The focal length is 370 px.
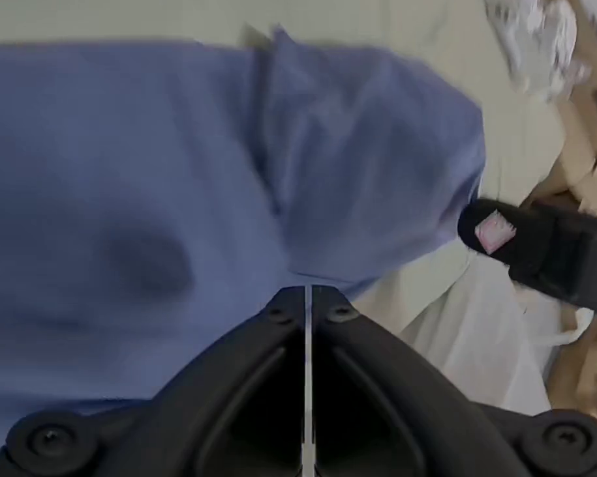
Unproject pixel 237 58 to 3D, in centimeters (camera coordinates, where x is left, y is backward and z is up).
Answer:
(3.5, -18.6, 9.8)

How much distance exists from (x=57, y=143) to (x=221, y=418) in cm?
12.3

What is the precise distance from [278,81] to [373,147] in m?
0.07

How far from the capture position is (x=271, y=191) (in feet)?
0.62

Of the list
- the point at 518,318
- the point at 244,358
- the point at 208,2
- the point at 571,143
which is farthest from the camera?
the point at 571,143

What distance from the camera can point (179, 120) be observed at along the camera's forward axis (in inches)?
6.36

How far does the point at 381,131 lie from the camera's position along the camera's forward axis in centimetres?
21.4

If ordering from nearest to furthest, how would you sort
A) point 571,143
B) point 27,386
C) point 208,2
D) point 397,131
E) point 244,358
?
point 244,358 < point 27,386 < point 208,2 < point 397,131 < point 571,143

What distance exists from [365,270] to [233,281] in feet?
0.27

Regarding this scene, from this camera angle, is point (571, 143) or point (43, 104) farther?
point (571, 143)

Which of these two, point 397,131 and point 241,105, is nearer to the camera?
point 241,105

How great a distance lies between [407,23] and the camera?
13.04 inches

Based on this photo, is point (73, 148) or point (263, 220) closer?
point (73, 148)

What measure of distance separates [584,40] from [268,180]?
1710mm

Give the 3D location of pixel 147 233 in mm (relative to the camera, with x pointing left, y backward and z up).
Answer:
(63, -149, 0)

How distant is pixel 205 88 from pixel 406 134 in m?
0.13

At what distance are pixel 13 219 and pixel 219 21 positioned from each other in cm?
15.4

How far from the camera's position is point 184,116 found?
0.16 meters

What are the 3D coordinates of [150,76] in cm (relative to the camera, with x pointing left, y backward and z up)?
(7.1, -15.4, 7.3)

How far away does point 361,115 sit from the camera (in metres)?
0.21

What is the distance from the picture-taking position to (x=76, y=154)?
0.13 m

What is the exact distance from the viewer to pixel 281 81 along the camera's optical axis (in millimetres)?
191

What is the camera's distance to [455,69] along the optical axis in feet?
1.29
